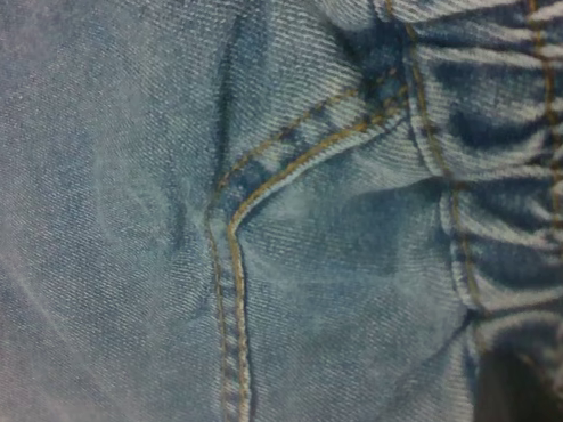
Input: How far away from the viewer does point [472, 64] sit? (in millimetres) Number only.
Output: 122
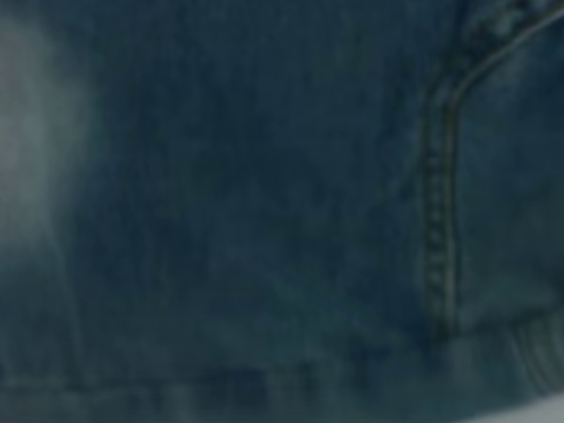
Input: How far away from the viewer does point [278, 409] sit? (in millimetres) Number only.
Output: 318
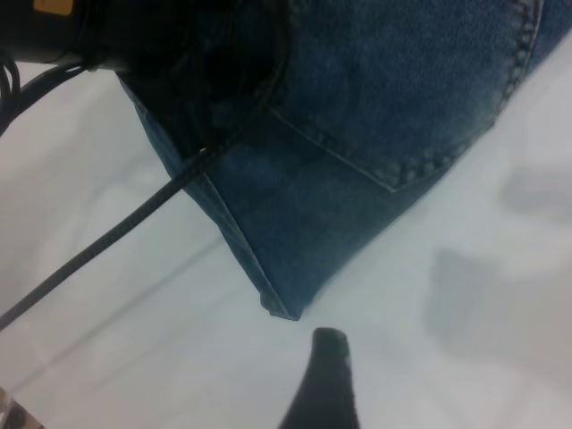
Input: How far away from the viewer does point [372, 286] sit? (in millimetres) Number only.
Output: 317
